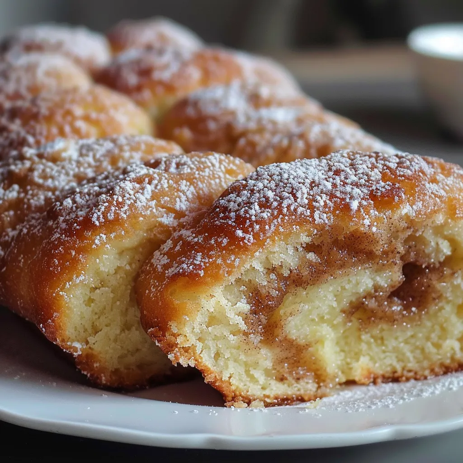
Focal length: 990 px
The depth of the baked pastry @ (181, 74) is 45.6 centimetres.
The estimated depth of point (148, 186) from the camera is 30.7 centimetres.
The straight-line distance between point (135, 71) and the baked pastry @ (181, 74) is 2.2 centimetres.
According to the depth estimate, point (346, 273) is 29.5 centimetres from the camera.
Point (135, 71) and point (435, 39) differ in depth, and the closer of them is point (135, 71).
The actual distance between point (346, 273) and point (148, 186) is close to 6.7 centimetres.
